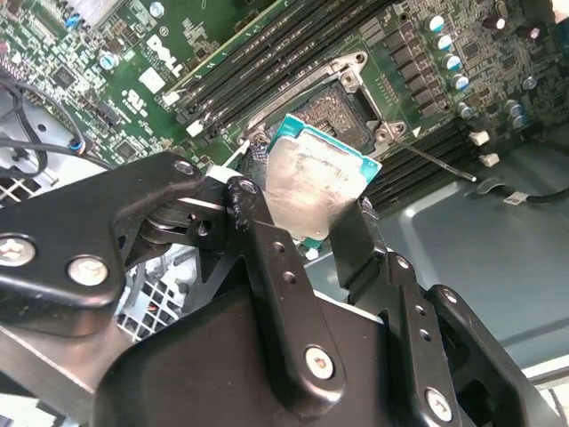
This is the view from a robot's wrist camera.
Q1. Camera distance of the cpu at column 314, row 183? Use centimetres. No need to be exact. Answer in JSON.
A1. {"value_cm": 14}

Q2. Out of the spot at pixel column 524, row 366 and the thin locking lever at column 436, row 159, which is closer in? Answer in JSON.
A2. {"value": "spot at pixel column 524, row 366"}

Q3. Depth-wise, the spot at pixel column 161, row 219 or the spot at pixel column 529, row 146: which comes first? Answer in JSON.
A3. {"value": "spot at pixel column 161, row 219"}

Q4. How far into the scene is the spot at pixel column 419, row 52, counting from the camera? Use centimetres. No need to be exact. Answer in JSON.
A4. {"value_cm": 21}

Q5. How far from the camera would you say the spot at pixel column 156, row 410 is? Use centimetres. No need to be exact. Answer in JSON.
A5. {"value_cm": 5}

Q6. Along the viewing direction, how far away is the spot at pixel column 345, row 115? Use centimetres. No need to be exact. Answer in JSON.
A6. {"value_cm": 24}

